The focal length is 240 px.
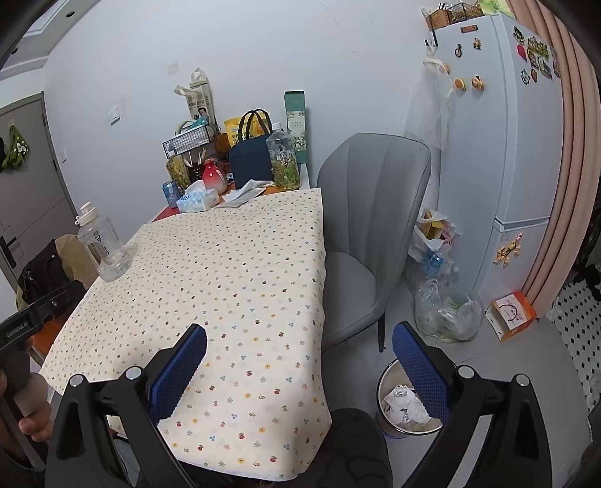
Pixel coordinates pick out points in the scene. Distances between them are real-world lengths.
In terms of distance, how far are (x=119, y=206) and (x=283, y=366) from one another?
1.625 m

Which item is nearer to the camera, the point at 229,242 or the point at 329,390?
the point at 229,242

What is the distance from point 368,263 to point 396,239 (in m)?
0.278

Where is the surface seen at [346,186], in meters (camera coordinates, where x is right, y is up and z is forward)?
(0.168, 0.211, 0.834)

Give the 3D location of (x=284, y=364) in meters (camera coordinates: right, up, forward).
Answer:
(-0.020, -0.153, 0.273)

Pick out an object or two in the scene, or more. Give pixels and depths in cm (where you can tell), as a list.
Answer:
- grey chair [371,224]: 77.9 cm
- filled plastic bag [447,312]: 85.9 cm
- orange box [513,312]
- round trash bin [388,377]: 55.2 cm
- white fridge [501,147]

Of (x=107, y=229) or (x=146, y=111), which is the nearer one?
(x=107, y=229)

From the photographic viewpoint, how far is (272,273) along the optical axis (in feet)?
1.404

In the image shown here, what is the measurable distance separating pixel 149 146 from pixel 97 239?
88.1cm

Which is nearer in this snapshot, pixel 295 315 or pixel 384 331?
pixel 295 315

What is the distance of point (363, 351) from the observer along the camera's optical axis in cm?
99.5

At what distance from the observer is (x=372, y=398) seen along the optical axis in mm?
795

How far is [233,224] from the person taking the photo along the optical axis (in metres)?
0.628

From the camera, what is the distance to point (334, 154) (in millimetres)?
840

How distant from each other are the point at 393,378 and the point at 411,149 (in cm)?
67.1

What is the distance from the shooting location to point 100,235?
459 mm

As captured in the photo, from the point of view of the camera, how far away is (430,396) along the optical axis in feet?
0.211

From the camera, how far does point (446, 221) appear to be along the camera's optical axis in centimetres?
110.4
